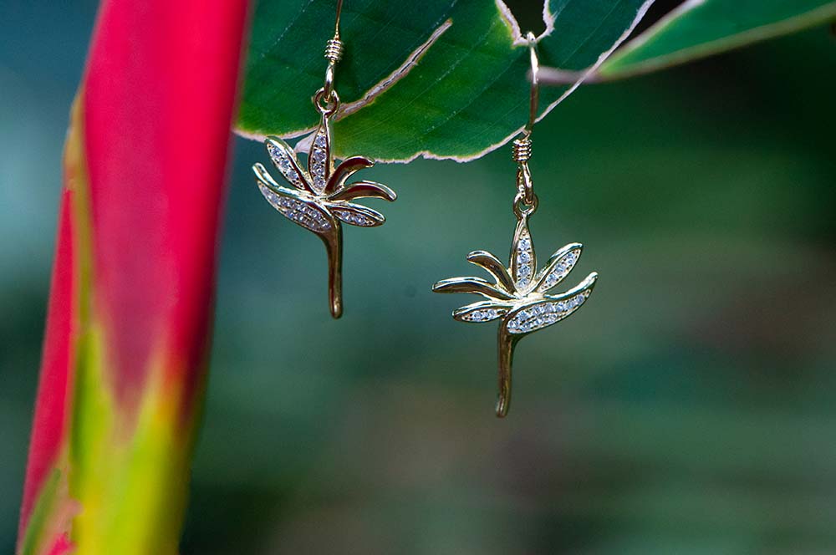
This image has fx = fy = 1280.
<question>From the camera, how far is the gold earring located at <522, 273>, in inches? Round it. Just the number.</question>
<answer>5</answer>
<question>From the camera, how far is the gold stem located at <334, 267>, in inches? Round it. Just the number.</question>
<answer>5</answer>
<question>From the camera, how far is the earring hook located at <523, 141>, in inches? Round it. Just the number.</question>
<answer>5</answer>
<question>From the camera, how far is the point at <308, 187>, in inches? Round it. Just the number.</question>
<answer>5</answer>
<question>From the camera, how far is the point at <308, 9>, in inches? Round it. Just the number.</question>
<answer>5</answer>
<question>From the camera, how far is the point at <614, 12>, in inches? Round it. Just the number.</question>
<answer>5</answer>
